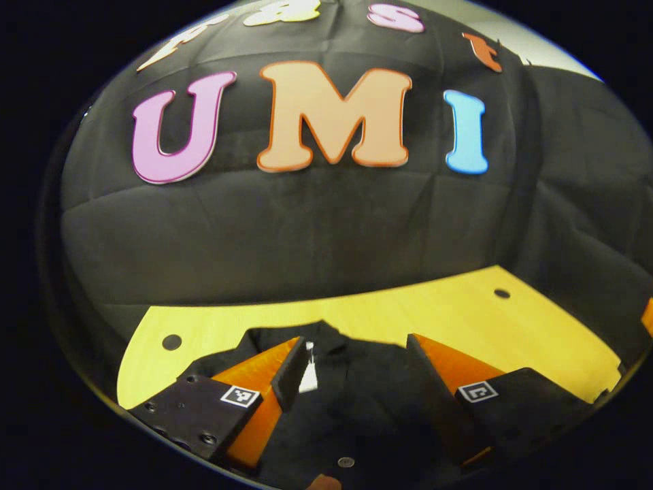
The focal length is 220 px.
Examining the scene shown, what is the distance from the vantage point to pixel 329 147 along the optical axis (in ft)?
1.321

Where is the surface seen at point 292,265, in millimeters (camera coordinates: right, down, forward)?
(-84, 54, 513)

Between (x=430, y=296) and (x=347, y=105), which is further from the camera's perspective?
(x=430, y=296)

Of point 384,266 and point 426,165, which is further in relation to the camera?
point 384,266

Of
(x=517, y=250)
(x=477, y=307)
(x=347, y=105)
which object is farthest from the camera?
(x=517, y=250)

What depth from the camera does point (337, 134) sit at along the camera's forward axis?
39.1 centimetres

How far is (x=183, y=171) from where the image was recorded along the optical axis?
1.216ft

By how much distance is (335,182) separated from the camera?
0.439m

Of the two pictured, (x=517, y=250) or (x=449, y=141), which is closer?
(x=449, y=141)

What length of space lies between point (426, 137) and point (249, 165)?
403mm

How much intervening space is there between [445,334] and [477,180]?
0.464 m

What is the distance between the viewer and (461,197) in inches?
18.86

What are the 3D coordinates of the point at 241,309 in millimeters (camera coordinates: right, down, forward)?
(-200, 165, 452)

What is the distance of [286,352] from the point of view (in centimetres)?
12.0

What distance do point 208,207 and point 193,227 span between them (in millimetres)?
68

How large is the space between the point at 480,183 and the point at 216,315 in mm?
773

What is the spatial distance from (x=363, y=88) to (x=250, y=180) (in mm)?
329

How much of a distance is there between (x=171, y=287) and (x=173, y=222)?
0.206m

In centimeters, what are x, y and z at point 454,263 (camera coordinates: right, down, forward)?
(39.6, 6.6, 58.5)

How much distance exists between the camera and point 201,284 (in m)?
0.483

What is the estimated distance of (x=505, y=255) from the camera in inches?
22.50

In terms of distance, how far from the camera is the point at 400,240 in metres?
0.529

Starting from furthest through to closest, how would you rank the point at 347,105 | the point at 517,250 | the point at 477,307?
the point at 517,250, the point at 477,307, the point at 347,105
